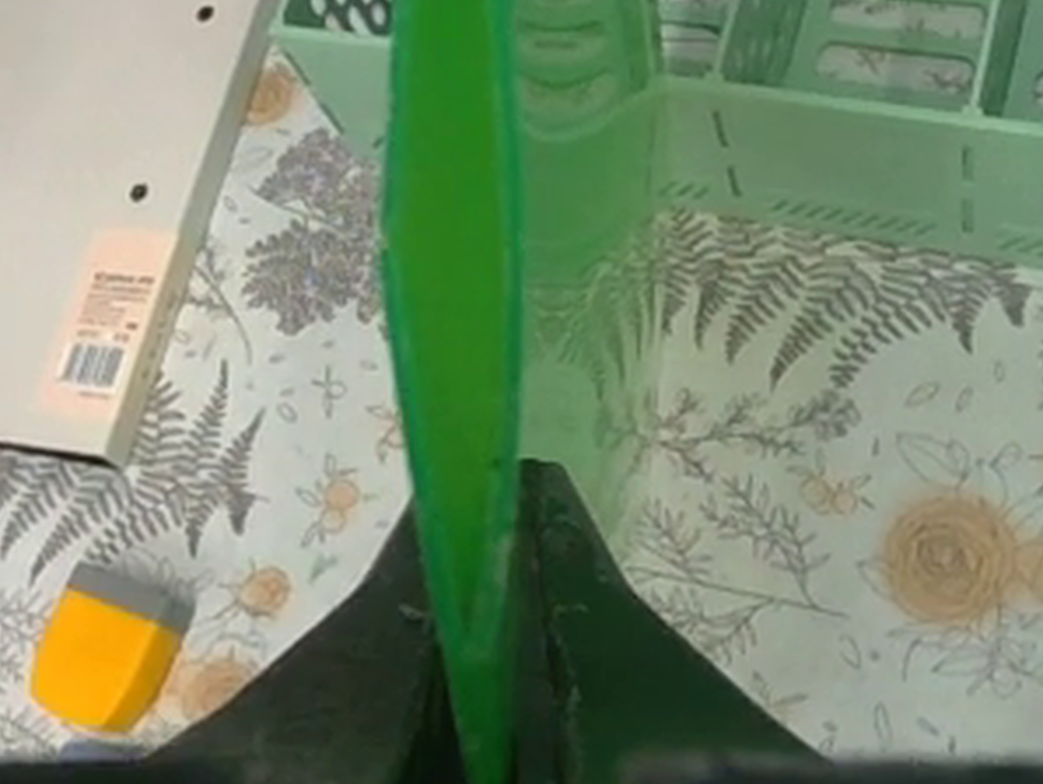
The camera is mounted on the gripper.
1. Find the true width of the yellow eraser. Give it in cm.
4.7 centimetres
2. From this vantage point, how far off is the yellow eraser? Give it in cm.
53.2 centimetres
